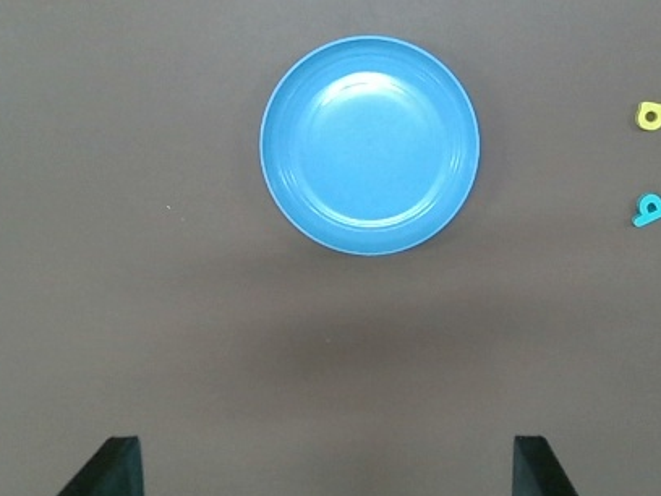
### Which would the camera see as farther away: the surface at x=527, y=443 or the surface at x=191, y=182?
the surface at x=191, y=182

### How far is it from the surface at x=616, y=321 over to the surface at x=303, y=174, in inches?
~13.3 inches

### Tell me how far into the scene the surface at x=20, y=331 sits, measured from the camera. In inches, please.
~25.8 inches

### Please report the distance between the lens and the surface at x=616, y=321. In inches, please.
~23.9 inches

### How far from the camera would you say the surface at x=110, y=158 is, in inches?
~23.9 inches

### Could you check if the surface at x=154, y=179 is closer to the camera than 11 inches? Reply YES or NO.
NO

### What is the depth value of the surface at x=303, y=174, in inches?
~23.1 inches

